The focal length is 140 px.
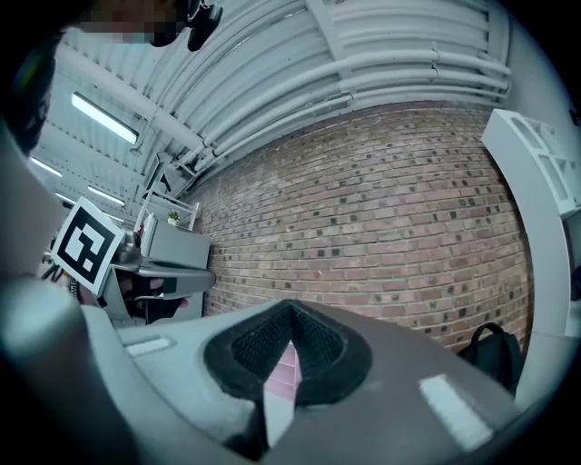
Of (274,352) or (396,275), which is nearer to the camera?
(274,352)

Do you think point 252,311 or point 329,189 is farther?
point 329,189

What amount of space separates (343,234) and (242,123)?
55.21 inches

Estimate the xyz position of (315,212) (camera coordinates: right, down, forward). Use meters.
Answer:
(0.153, -0.128, 0.809)

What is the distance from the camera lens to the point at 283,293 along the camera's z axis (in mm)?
754

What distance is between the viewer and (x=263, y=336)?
7.1 centimetres

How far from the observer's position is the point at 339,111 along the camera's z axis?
3.238 ft

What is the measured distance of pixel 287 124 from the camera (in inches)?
47.82

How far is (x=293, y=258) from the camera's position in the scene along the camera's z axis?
790mm

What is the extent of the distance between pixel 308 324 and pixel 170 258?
1170 millimetres

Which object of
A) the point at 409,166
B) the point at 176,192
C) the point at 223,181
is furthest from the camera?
the point at 176,192

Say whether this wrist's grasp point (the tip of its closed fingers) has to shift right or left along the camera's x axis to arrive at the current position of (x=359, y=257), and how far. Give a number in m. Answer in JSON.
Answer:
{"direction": "right", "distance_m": 0.343}

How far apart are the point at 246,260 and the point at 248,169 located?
0.937 metres

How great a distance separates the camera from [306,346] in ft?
0.267

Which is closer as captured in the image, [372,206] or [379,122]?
[372,206]

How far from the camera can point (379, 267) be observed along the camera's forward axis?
0.565 metres

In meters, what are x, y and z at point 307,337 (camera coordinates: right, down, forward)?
(0.012, 0.072, 0.081)

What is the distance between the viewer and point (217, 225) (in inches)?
50.68

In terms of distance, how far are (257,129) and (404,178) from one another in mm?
1278

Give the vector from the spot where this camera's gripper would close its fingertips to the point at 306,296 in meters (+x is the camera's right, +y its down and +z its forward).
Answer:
(0.095, 0.283, 0.583)

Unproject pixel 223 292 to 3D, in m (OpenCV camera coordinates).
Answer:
(-0.527, 0.474, 0.984)

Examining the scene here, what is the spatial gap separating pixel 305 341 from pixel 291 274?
701 mm

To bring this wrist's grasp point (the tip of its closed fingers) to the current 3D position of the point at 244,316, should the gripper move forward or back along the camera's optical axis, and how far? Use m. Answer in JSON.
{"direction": "back", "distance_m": 0.030}

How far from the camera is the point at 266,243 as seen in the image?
91.5 cm

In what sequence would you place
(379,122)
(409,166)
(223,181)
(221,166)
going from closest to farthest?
(409,166) → (379,122) → (223,181) → (221,166)

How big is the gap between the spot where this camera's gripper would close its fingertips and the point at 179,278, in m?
0.118

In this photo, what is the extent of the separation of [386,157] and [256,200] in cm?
98.4
